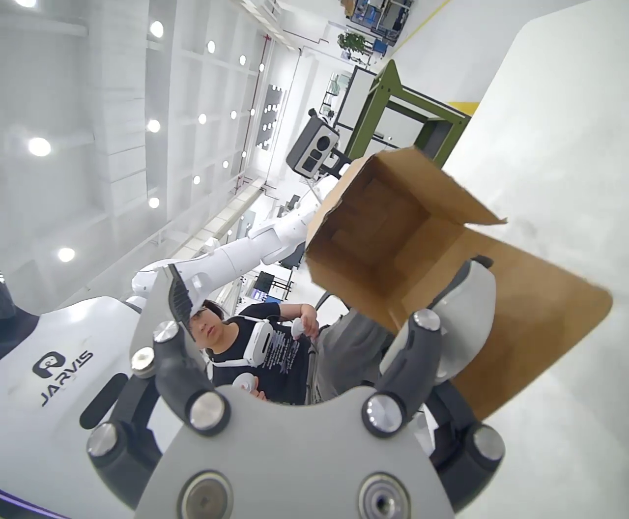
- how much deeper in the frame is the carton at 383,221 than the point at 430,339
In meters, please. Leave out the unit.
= 0.149
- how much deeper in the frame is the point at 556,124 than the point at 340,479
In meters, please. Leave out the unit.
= 0.226
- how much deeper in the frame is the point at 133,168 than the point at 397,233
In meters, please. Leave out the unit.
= 3.436
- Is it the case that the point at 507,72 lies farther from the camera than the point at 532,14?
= nope
